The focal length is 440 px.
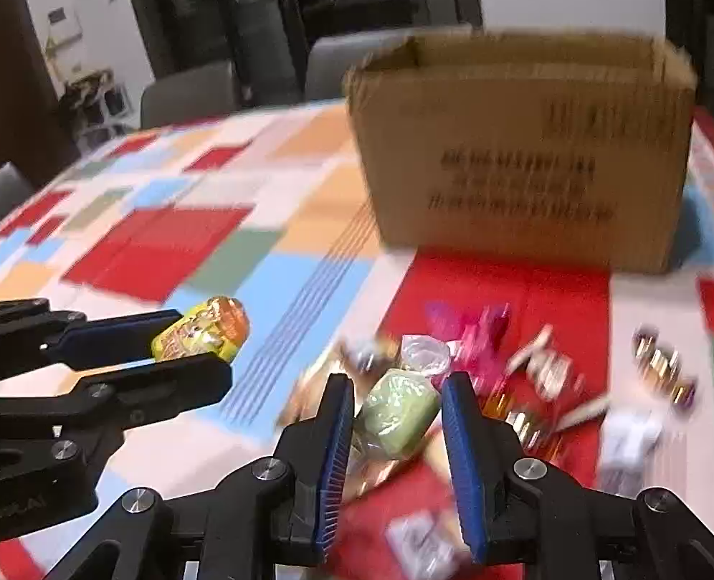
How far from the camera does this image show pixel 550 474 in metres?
0.075

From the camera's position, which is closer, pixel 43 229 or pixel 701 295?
pixel 701 295

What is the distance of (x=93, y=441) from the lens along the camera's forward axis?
0.093m

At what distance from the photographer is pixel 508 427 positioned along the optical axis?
0.093 meters

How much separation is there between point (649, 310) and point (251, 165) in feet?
1.738

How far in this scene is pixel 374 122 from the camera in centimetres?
28.9

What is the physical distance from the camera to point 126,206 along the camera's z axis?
0.626m

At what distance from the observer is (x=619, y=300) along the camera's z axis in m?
0.266

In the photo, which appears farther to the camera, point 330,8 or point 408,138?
point 330,8

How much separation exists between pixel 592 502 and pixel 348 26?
12.422 feet

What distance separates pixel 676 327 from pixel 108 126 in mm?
2412

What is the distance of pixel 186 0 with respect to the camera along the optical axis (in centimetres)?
160.4

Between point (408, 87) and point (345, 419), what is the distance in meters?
0.224

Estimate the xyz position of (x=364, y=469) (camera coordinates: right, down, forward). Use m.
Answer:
(0.003, 0.093, 0.215)

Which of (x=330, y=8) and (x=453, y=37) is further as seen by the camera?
(x=330, y=8)

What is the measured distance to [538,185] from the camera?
0.868 ft

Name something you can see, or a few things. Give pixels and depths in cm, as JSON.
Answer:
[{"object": "open brown cardboard box", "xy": [523, 152], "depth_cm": 25.3}, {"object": "pale green wrapped snack", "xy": [398, 410], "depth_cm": 11.9}]

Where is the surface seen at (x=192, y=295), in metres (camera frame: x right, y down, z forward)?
(-0.153, 0.006, 0.391)
